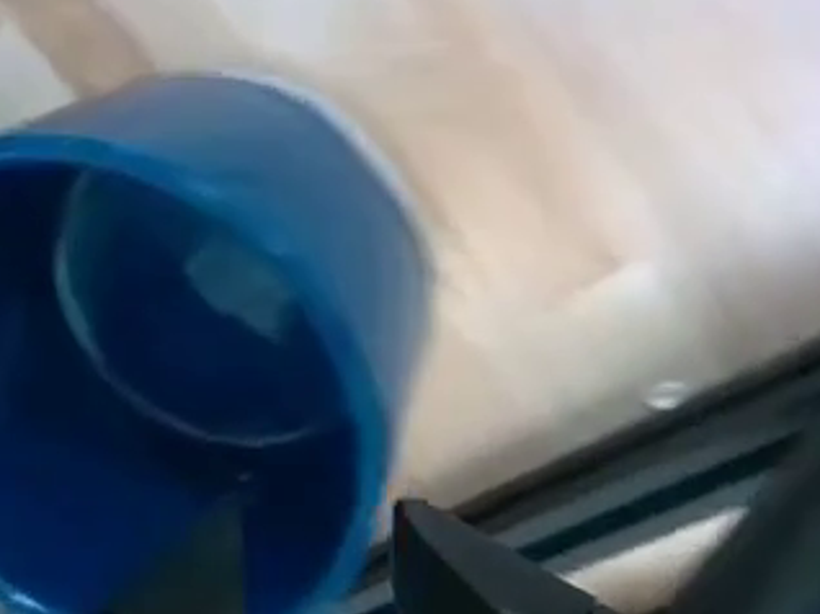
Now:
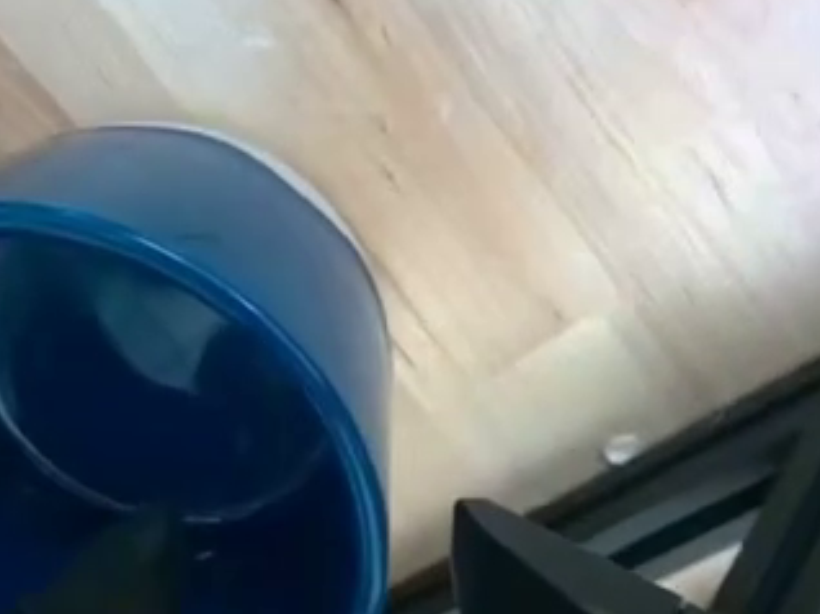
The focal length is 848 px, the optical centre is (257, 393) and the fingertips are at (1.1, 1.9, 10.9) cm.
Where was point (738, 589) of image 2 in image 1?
[736, 547]
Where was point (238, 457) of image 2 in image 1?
[282, 394]
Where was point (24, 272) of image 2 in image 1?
[104, 200]
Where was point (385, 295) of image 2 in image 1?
[431, 233]
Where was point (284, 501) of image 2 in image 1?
[315, 439]
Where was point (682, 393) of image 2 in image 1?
[729, 342]
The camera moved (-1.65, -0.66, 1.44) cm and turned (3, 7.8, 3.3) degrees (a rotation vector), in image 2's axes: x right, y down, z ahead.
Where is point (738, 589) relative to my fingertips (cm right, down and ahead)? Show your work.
In image 1: (736, 547)
Lens distortion: small
Without the rotation = (736, 547) rotated by (-3, -7.8, -3.3) degrees = (606, 559)
Disparity in x = 606 - 738 = -132 px
Pixels from centre = 606 - 257 = 349 px
Depth = (focal length · move right - pixels from centre · move ahead) / disparity = (848 · (-1.65) - 349 · 1.44) / (-132) = (-1399.2 - 502.56) / (-132) = -1901.76 / (-132) = 14.4 cm
Right of the camera ≈ 8.3 cm
Down from the camera ≈ 3.4 cm
Offset = (right, down, depth) - fingertips = (8.3, 3.4, 14.4) - (1.1, 1.9, 10.9) = (7.2, 1.5, 3.5) cm
Between the fingers? no
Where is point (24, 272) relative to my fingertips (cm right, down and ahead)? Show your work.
In image 1: (104, 200)
Lens distortion: small
Without the rotation = (104, 200) rotated by (-3, -7.8, -3.3) degrees = (-27, 253)
Disparity in x = -27 - 24 = -51 px
Pixels from centre = -27 - 257 = -284 px
Depth = (focal length · move right - pixels from centre · move ahead) / disparity = (848 · (-1.65) - (-284) · 1.44) / (-51) = (-1399.2 - (-408.96)) / (-51) = -990.24 / (-51) = 19.4 cm
Right of the camera = (x - centre x) · depth / focal length = (24 - 257) · 19.4 / 848 = -5.3 cm
Down from the camera = (y - centre y) · depth / focal length = (272 - 393) · 19.4 / 848 = -2.8 cm
Offset = (right, down, depth) - fingertips = (-5.3, -2.8, 19.4) - (1.1, 1.9, 10.9) = (-6.4, -4.7, 8.5) cm
Between the fingers? no
